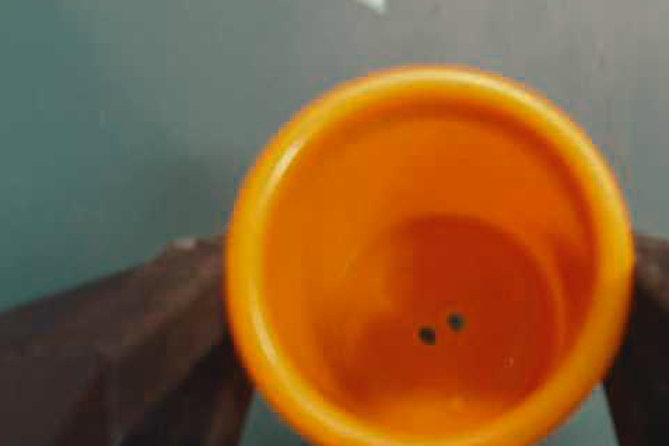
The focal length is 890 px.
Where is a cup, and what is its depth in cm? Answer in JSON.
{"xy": [428, 269], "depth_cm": 15.8}
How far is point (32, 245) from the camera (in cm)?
18.8
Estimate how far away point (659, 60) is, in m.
0.20
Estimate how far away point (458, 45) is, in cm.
20.2
